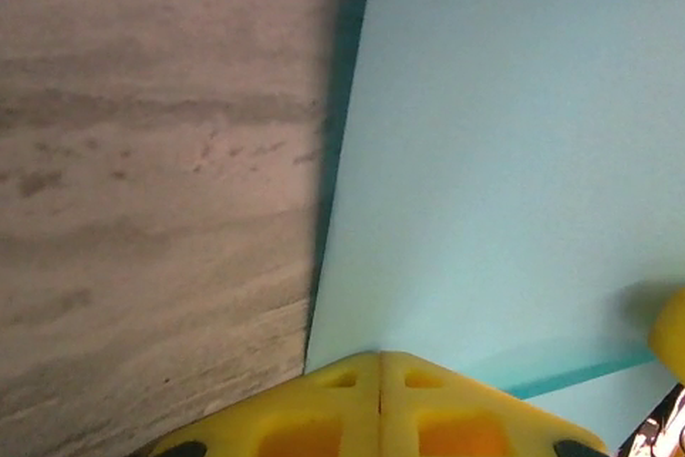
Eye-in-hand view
To aim at the light blue paper sheet seen at (529, 188), where should the TCP go, across and up or down (cm)? -> Approximately 2.6 centimeters right and 2.9 centimeters up.
how much further does the gripper need to advance to be level with the light blue paper sheet seen at (529, 188)
(in cm) -> 1.6 centimeters in the pointing direction.
